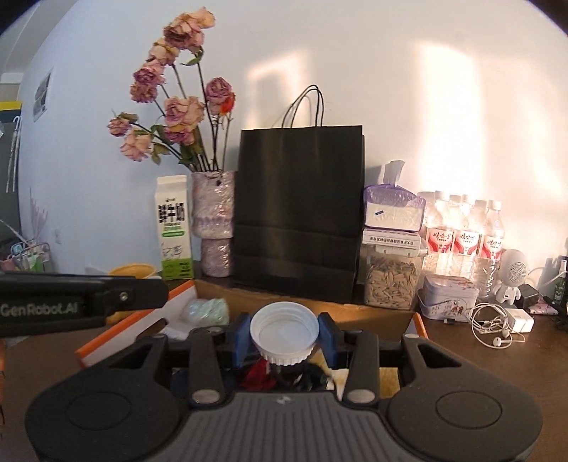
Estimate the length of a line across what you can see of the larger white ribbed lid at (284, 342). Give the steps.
Actual size ~ 3.4 cm
Opposite edges: (284, 301), (284, 366)
Size in the image = 366 - 301 = 65 px
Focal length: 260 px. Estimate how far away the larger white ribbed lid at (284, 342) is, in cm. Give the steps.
Depth = focal length * actual size / size in the image = 260 * 3.4 / 65 = 13.6 cm
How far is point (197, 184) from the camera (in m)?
0.527
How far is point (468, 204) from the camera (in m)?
0.439
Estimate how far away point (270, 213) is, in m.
0.511
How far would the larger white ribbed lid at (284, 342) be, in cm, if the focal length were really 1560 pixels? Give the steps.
Depth = focal length * actual size / size in the image = 1560 * 3.4 / 65 = 81.6 cm
